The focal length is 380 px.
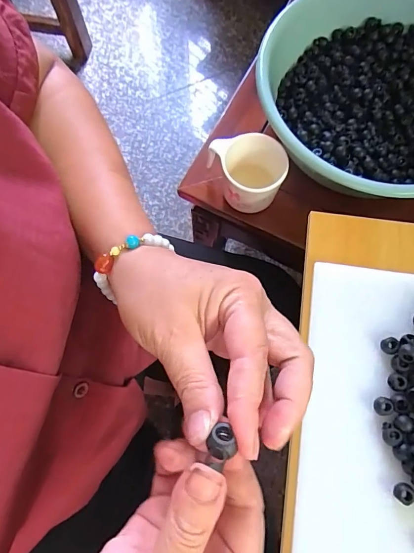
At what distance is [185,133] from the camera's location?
43.34 inches

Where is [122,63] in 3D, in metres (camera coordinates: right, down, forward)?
(-0.273, -0.690, 1.232)

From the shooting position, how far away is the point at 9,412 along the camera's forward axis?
21.1cm

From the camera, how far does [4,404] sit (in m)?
0.209

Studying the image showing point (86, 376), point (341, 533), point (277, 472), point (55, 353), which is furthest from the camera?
point (277, 472)

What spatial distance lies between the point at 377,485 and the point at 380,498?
1.0 cm

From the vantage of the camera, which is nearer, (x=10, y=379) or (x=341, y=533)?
(x=10, y=379)

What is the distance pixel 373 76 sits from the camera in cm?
52.3

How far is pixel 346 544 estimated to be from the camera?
0.325m

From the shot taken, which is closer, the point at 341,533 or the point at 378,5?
the point at 341,533

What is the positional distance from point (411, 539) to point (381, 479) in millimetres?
48

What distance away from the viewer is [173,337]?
0.647ft

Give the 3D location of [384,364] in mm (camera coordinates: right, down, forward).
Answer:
(162, 80, 348)

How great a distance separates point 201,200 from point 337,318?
0.833ft

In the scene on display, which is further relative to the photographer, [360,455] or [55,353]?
[360,455]

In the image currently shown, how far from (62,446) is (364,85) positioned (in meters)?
0.552

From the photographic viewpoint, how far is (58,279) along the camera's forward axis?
0.771 feet

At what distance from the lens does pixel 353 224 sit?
1.336 feet

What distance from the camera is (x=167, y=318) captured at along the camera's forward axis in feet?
0.660

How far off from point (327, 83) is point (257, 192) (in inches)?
8.50

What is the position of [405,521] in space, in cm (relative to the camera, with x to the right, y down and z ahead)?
(16.6, 20.5, 31.9)

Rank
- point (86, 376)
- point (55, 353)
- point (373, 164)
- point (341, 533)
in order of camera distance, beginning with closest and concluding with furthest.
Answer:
1. point (55, 353)
2. point (86, 376)
3. point (341, 533)
4. point (373, 164)

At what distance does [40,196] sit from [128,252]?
70mm
